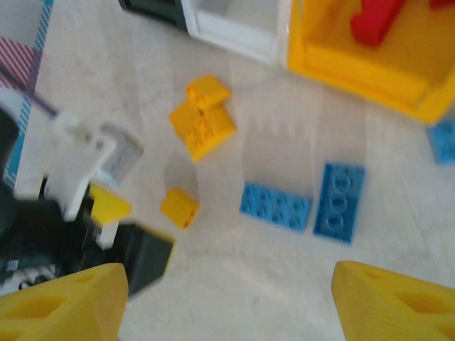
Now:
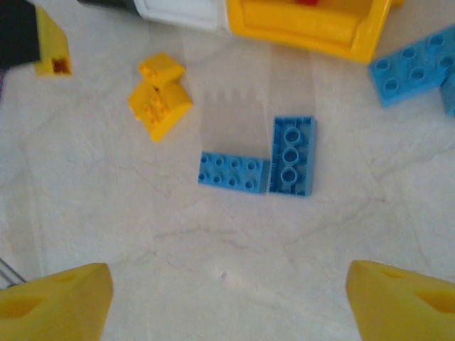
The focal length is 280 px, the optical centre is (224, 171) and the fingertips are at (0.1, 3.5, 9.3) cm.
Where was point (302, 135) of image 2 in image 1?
[352, 184]
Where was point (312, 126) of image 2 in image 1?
[363, 177]
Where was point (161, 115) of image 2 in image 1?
[205, 139]
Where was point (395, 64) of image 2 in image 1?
out of view
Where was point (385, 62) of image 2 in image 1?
[449, 127]
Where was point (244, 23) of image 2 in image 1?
[304, 63]
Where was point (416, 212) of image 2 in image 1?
out of view
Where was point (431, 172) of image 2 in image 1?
out of view
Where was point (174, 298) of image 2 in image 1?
[203, 313]
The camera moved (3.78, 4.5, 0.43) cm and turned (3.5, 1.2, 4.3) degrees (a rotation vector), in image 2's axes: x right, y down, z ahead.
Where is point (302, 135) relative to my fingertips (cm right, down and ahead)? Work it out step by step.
Match in image 1: (352, 184)
Lens distortion: small
With the camera's turn undone = (352, 184) rotated by (-3.5, -1.2, -4.3) degrees = (347, 192)
Shift in y = 192 - 135 = 57 px
Pixels from centre = 192 - 171 = 21 px
Depth = (focal length * move down - pixels from centre * move ahead) / shift = (280 * 4.5 - 21 * 0.43) / 57 = (1260 - 9.03) / 57 = 1250.97 / 57 = 21.9 cm
Right of the camera = (x - centre x) * depth / focal length = (302 - 224) * 21.9 / 280 = 6.1 cm
Down from the camera = (y - centre y) * depth / focal length = (135 - 171) * 21.9 / 280 = -2.8 cm
From the fingertips = (right, down, depth) - fingertips = (6.1, -2.8, 21.9) - (0.1, 3.5, 9.3) = (6.0, -6.3, 12.6) cm
If I closed now, would that point be between the fingertips? no
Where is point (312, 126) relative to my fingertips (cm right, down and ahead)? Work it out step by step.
Match in image 1: (363, 177)
Lens distortion: small
With the camera's turn undone = (363, 177) rotated by (-3.5, -1.2, -4.3) degrees = (357, 184)
Shift in y = 184 - 126 = 58 px
Pixels from centre = 184 - 171 = 13 px
Depth = (focal length * move down - pixels from centre * move ahead) / shift = (280 * 4.5 - 13 * 0.43) / 58 = (1260 - 5.59) / 58 = 1254.41 / 58 = 21.6 cm
Right of the camera = (x - centre x) * depth / focal length = (312 - 224) * 21.6 / 280 = 6.8 cm
Down from the camera = (y - centre y) * depth / focal length = (126 - 171) * 21.6 / 280 = -3.5 cm
From the fingertips = (right, down, depth) - fingertips = (6.8, -3.5, 21.6) - (0.1, 3.5, 9.3) = (6.7, -7.0, 12.3) cm
If I closed now, would that point be between the fingertips? no
